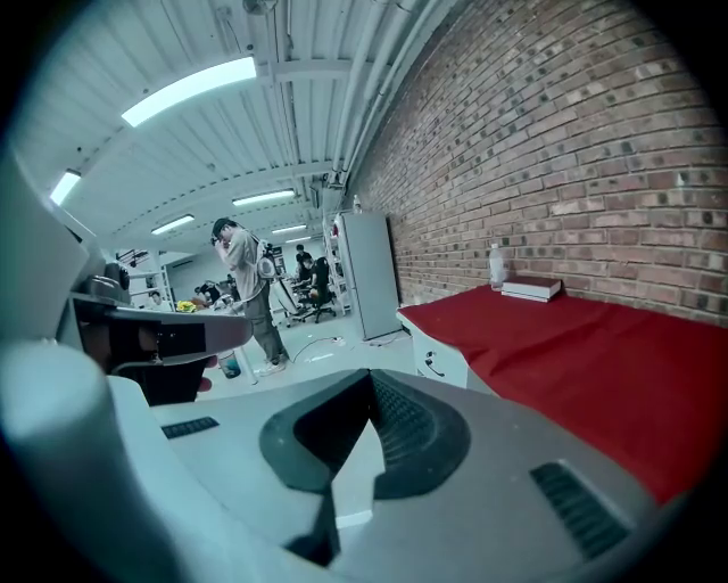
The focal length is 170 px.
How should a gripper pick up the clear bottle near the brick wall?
Grip it gently around the middle and keep it upright, so it isn't crushed or tipped over.
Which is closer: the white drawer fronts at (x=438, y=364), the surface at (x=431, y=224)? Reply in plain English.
The white drawer fronts at (x=438, y=364) is in front.
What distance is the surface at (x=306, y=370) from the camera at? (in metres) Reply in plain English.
It's about 1.6 m away.
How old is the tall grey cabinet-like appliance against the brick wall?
I can't tell its age from the photo.
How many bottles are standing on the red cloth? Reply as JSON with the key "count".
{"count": 1}
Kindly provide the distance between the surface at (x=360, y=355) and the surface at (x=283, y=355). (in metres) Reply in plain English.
About 0.8 m apart.
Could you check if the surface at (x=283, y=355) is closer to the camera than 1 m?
nope
